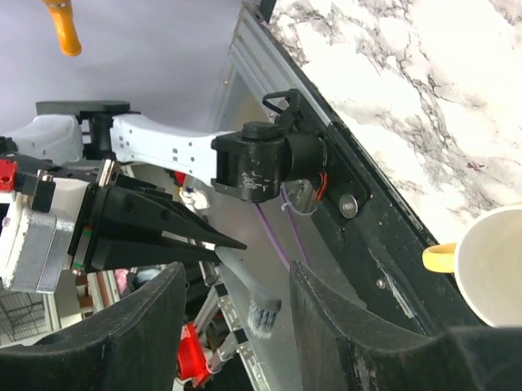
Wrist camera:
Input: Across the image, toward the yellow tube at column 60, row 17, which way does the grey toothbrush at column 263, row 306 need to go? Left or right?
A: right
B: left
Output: B
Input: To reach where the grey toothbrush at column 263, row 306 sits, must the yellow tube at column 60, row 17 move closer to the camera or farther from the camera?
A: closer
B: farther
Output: A
